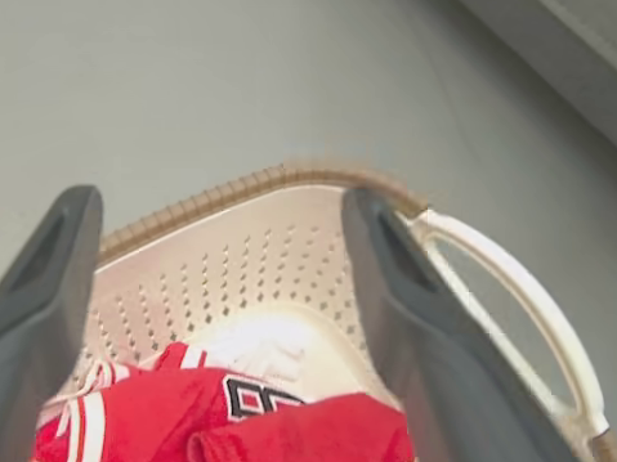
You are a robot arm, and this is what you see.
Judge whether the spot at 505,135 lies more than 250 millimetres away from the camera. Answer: Yes.
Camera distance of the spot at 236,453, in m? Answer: 0.347 metres.
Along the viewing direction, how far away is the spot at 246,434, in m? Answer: 0.358 metres.
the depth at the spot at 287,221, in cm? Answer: 33.2 centimetres.
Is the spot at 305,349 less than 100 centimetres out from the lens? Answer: Yes.
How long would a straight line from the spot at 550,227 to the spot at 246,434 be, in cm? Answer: 28.6 centimetres.
